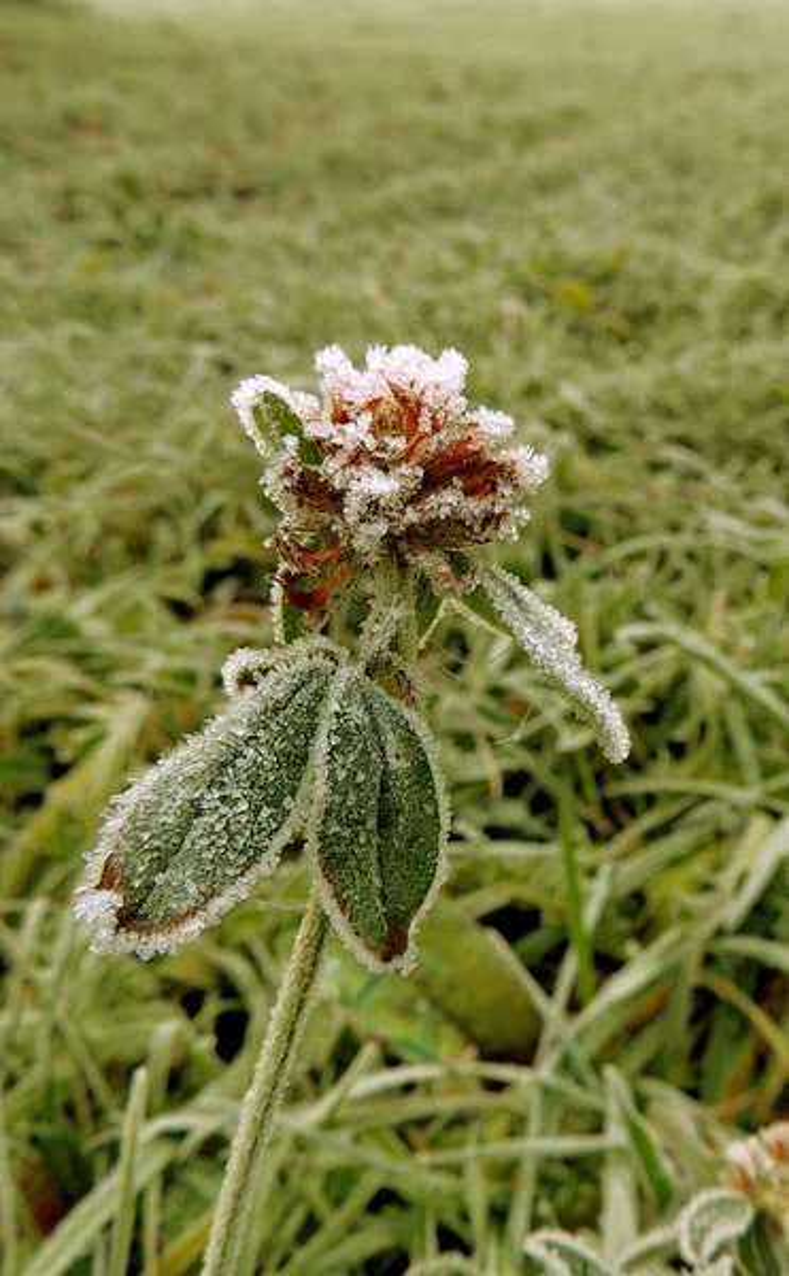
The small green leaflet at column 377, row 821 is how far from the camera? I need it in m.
0.150 m
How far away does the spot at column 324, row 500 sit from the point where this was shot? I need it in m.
0.153 m
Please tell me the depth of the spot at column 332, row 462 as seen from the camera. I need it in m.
0.152 m
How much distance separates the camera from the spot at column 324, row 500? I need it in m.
0.153 m
